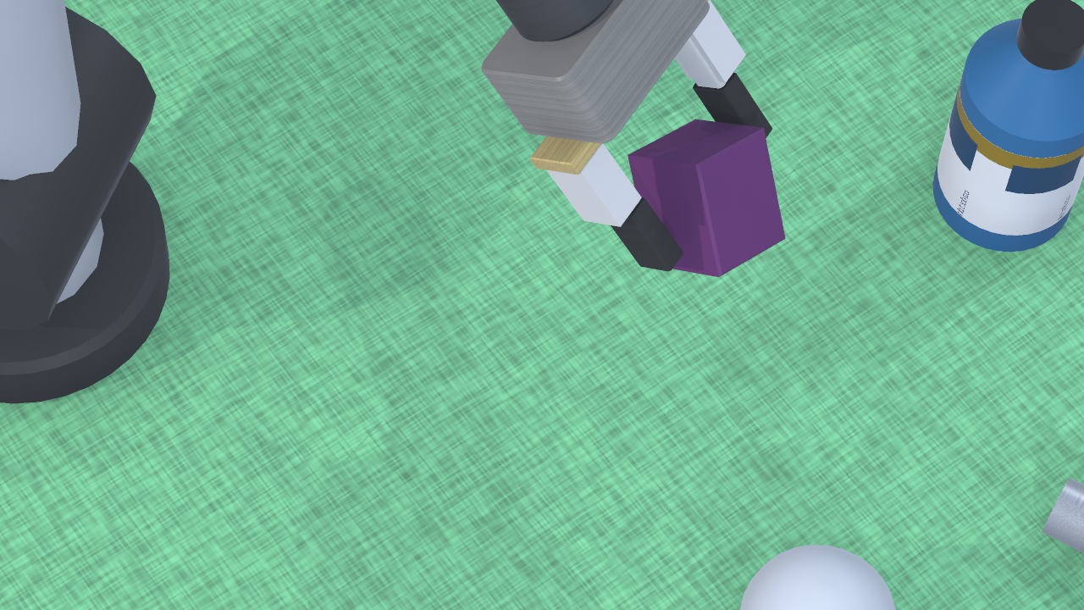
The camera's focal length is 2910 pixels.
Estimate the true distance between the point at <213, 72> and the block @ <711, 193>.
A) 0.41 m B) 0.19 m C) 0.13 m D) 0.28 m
A
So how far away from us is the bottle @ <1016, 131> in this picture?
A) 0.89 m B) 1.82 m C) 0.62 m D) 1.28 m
D
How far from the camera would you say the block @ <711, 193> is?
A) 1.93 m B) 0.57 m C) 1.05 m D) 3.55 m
C
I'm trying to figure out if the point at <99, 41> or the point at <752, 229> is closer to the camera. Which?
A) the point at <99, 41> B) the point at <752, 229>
B
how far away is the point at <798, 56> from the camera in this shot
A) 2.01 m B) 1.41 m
B
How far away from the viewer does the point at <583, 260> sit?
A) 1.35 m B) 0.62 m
A
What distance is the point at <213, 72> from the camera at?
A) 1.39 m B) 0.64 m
A
